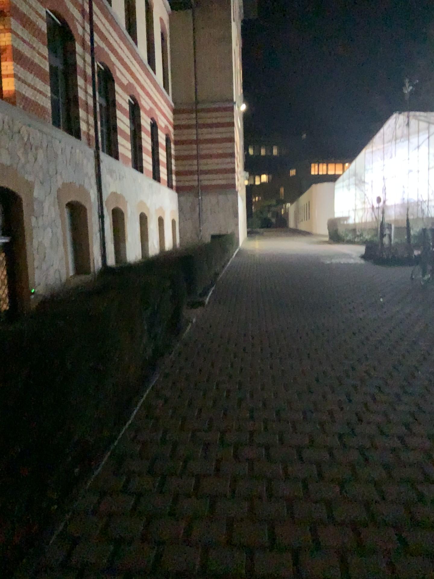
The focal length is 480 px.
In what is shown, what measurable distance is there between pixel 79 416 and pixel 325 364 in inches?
100.0

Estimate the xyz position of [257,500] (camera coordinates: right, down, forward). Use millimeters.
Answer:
(216, 1121, 2496)

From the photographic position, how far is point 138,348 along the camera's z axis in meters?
4.50

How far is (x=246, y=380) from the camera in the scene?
4281 mm

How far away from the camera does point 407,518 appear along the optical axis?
2.32 metres

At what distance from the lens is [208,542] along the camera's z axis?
2.15 metres

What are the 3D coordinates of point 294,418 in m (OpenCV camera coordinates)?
(0.56, 0.97, 3.47)

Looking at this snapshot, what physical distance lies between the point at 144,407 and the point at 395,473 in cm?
185

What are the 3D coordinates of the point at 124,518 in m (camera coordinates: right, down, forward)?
(-0.45, 1.14, 2.34)

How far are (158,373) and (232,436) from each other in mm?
1482

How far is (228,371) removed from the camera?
14.9 feet

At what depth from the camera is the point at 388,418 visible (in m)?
3.44

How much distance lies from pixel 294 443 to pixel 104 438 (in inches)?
49.1

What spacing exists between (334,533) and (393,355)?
2.98 m

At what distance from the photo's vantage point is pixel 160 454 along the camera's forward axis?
9.78 feet

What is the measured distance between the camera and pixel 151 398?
3889 mm

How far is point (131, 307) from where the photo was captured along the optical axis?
4.27 meters
